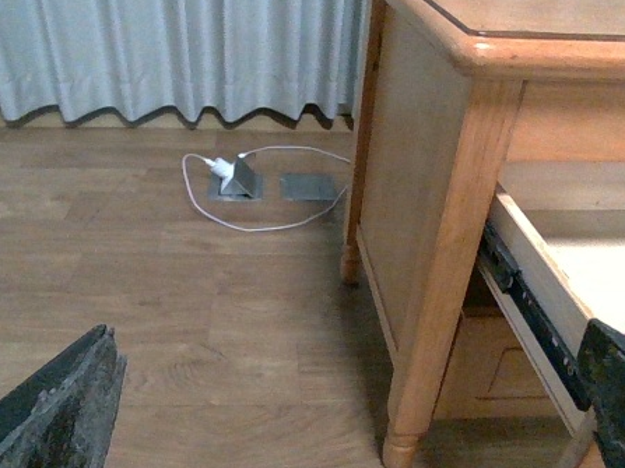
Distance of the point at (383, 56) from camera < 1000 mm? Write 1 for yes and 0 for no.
1
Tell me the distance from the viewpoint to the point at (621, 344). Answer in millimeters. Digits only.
93
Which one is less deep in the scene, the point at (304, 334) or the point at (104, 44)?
point at (304, 334)
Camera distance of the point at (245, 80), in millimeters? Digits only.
1468
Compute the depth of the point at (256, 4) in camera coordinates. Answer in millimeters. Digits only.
1355
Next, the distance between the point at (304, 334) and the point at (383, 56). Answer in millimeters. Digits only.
429
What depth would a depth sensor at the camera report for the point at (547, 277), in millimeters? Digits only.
381
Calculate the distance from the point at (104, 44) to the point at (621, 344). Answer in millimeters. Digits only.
1466
